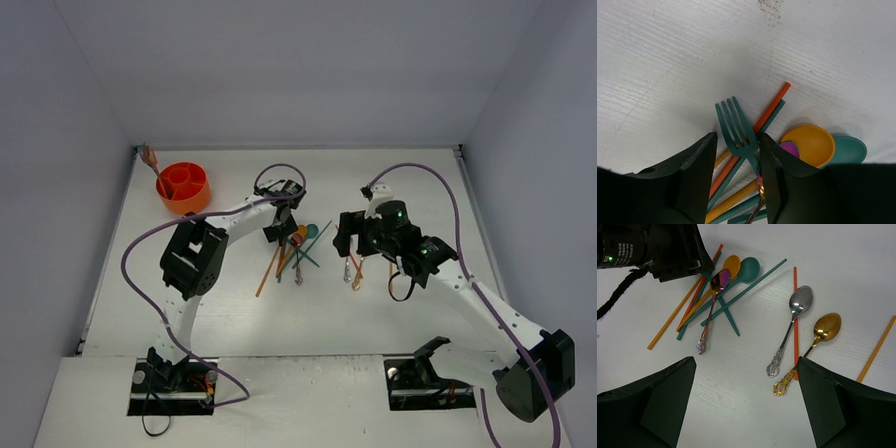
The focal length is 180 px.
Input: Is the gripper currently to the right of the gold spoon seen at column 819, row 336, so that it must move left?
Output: Nope.
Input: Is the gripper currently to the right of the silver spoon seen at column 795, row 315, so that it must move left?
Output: Nope.
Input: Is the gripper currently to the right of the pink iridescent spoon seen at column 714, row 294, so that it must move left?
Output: Yep.
